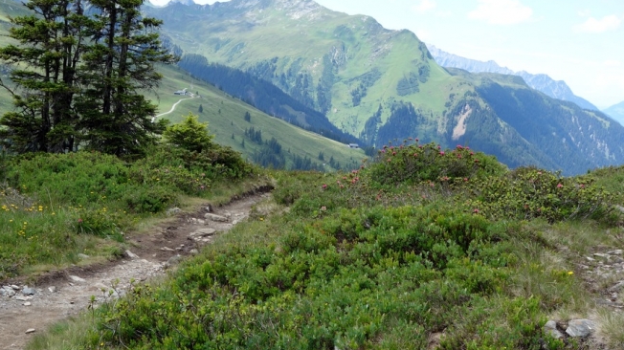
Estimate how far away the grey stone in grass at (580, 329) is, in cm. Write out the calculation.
Edges: (565, 330), (595, 330)
Physical size ≈ 39.4 cm
Size in the image = 595 - 565 = 30 px
Focal length ≈ 460 px
Distance from the camera = focal length × physical size / size in the image = 460 × 39.4 / 30 = 604.1 cm
